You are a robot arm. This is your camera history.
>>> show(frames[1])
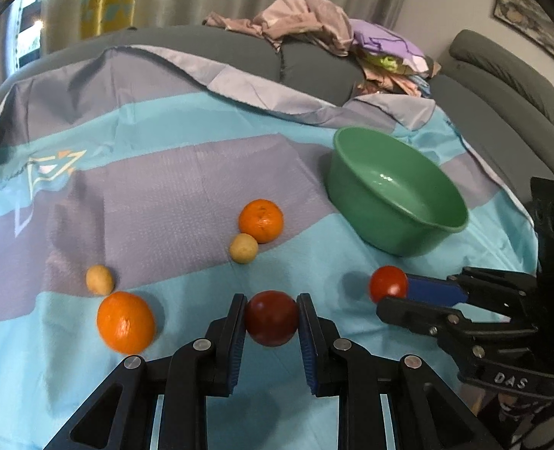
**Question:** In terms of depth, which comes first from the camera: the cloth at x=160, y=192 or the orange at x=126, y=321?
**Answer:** Going with the orange.

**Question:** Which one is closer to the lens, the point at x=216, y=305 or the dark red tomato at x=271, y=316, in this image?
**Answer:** The dark red tomato at x=271, y=316 is closer.

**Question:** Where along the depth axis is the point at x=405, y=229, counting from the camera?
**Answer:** I'd say 20.7 centimeters.

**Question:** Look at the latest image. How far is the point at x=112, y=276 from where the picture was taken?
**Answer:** Around 15.9 centimeters.

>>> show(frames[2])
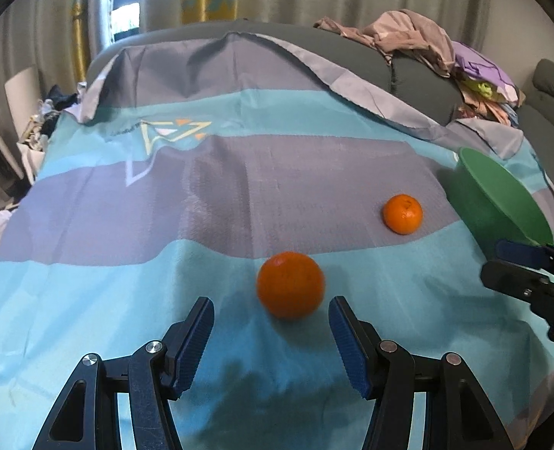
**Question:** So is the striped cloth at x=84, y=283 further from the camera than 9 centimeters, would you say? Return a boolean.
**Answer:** true

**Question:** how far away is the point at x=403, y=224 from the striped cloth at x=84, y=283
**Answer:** Around 30.1 centimeters.

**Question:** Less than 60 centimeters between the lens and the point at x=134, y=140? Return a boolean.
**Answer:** true

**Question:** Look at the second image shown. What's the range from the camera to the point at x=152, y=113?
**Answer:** Roughly 39.7 centimeters from the viewpoint.

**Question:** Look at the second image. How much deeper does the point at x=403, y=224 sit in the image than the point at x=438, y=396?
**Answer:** 16.0 centimeters farther.

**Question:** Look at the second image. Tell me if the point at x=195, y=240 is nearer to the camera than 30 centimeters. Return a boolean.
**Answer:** true

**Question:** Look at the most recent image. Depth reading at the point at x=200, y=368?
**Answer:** Depth: 10.7 centimeters.

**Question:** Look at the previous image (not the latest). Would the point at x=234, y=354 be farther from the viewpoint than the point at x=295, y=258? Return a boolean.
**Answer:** false

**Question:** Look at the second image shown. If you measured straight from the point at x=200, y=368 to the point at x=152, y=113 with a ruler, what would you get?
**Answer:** About 47.6 centimeters apart.

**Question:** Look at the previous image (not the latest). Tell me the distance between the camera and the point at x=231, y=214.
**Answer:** Looks like 24.5 centimeters.

